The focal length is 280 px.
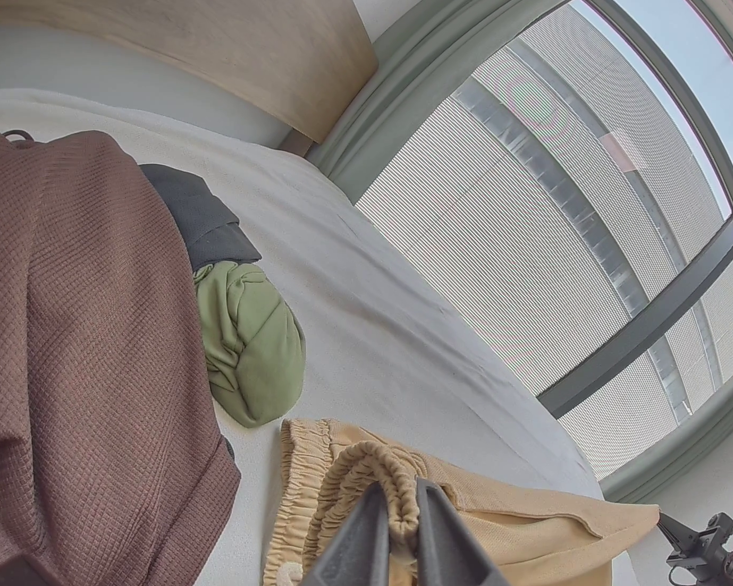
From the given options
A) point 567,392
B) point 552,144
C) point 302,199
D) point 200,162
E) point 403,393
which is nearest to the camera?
point 403,393

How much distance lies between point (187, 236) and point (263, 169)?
0.468 m

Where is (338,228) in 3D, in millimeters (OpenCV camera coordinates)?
(-65, -153, 654)

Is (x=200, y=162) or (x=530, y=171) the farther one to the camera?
(x=530, y=171)

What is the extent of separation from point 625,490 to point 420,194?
6.553 feet

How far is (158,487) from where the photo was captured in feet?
0.293

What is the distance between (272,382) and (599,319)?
1.466 meters

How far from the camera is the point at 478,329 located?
119.9cm

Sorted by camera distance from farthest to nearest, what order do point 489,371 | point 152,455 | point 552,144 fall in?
point 552,144, point 489,371, point 152,455

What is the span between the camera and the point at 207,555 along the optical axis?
0.087 metres

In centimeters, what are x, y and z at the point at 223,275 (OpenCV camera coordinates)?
(-10.5, -1.5, 19.4)

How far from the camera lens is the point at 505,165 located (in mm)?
1008

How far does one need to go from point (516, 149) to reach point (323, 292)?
1.075m

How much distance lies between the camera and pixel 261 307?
202 millimetres

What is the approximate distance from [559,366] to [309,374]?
54.85 inches

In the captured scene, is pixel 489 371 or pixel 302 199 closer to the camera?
pixel 302 199

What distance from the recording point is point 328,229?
576mm

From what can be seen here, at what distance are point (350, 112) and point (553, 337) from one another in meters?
1.297

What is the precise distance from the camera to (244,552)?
10.1 centimetres

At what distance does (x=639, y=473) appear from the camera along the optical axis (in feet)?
2.915

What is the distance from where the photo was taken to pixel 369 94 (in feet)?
3.044

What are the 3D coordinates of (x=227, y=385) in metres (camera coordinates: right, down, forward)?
(-0.093, 0.058, 0.166)

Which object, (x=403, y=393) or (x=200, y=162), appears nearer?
(x=403, y=393)
